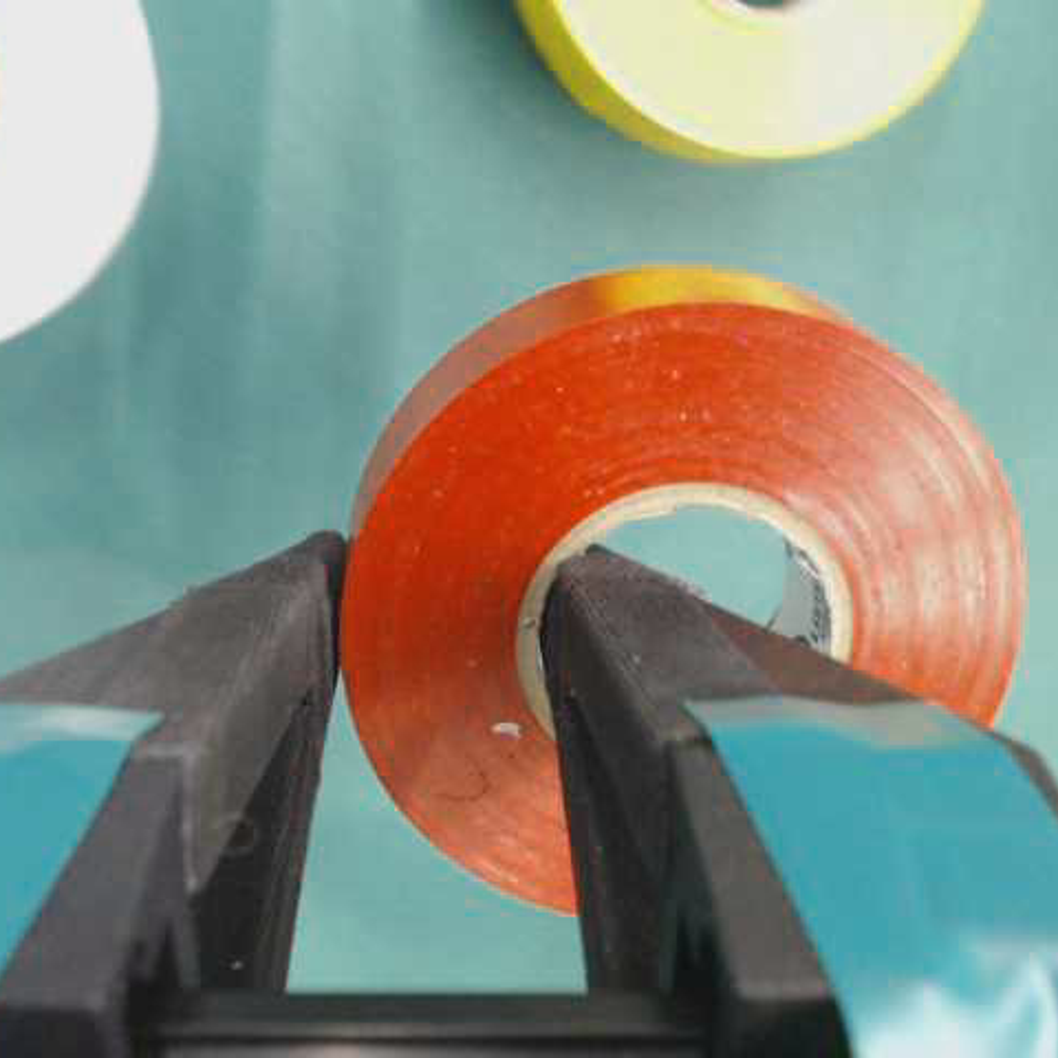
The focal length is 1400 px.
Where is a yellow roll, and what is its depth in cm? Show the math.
Location: (702, 78)
Opposite edges: (560, 80), (937, 80)
Span in pixels = 937 − 560 = 377 px
Actual span ≈ 6.1 cm
Distance from the camera = focal length × actual span / span in pixels = 1400 × 6.1 / 377 = 22.7 cm
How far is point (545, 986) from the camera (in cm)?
26.3
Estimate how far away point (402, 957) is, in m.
0.255
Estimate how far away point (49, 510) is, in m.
0.228
